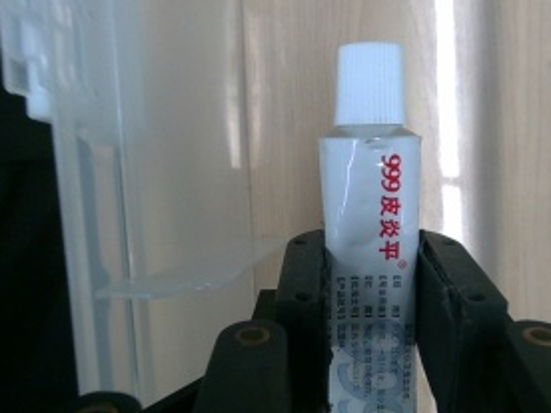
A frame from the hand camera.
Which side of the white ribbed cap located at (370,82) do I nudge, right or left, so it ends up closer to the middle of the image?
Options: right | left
right
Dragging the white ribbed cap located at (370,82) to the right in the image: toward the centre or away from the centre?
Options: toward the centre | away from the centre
away from the centre
